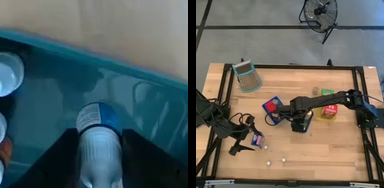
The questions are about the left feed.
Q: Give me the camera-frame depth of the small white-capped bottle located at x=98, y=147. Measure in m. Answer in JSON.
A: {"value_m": 0.094}
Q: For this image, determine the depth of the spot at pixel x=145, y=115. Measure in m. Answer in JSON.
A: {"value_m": 0.170}
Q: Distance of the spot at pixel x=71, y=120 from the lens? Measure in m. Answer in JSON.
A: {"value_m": 0.165}
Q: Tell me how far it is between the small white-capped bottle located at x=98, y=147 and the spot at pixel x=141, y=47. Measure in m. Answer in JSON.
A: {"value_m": 0.081}
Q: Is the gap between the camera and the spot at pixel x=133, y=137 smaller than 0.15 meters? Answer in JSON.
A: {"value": true}
